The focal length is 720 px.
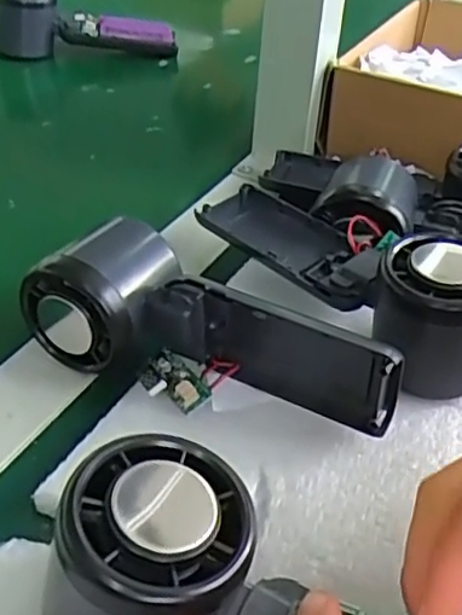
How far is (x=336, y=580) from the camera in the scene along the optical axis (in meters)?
0.25

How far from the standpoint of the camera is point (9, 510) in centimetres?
27.4

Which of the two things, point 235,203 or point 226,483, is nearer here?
point 226,483

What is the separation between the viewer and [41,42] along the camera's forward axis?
630mm

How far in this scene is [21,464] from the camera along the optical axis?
0.958 feet

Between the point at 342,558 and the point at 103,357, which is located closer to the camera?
the point at 342,558

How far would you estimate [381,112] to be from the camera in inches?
17.76

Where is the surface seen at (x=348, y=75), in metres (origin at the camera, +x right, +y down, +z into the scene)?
(0.076, -0.149, 0.450)

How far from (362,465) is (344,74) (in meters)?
0.27

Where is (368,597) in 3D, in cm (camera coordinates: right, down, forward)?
(4.6, 9.8, 24.5)

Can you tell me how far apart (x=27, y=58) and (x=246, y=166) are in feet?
0.88

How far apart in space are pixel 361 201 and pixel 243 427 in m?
0.14

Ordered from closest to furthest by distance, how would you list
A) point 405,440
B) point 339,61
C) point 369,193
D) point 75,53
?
point 405,440, point 369,193, point 339,61, point 75,53

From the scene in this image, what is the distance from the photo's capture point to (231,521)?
211 mm

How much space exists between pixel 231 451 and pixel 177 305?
2.55 inches

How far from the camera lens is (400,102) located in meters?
0.44

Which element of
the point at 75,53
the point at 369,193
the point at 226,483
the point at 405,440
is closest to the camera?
the point at 226,483

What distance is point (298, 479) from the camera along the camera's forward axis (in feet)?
0.93

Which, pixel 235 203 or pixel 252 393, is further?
pixel 235 203

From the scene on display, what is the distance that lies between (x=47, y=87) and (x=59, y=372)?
410 mm

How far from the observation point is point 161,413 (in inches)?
11.71

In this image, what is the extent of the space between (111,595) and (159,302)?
0.474 feet

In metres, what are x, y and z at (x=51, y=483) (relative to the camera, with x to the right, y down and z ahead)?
(-0.067, 0.065, 0.272)
